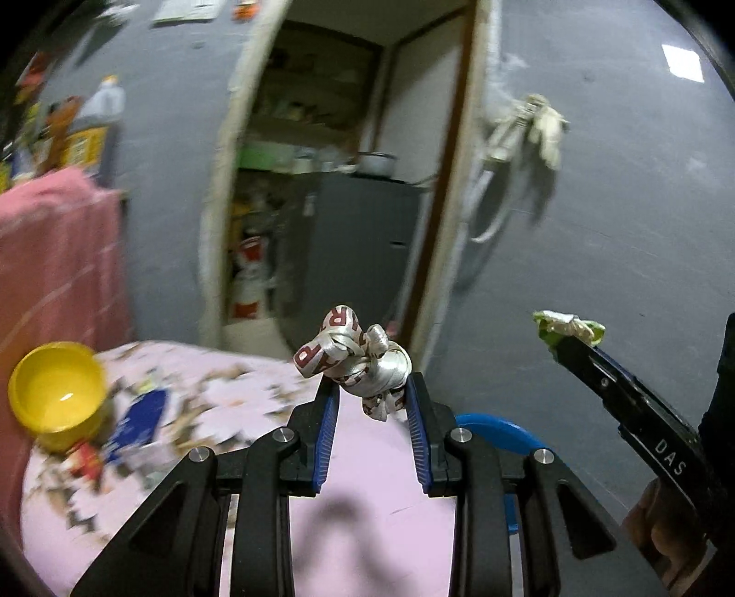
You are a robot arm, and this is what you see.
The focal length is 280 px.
Please estimate how far point column 526, row 279 lies from point column 240, row 246. Give it in cm. -> 140 cm
What's the z-distance of point column 245, row 147 from the camera (cm)? -> 145 cm
Is distance camera to point column 526, row 279 smaller than 200 cm? -> yep
What depth does the camera see point column 150, row 326 at (cm)? -> 57 cm
Q: distance between point column 245, row 147 and point column 177, row 351 (cm)? -> 165 cm
the depth at point column 240, row 246 (cm)? -> 143 cm
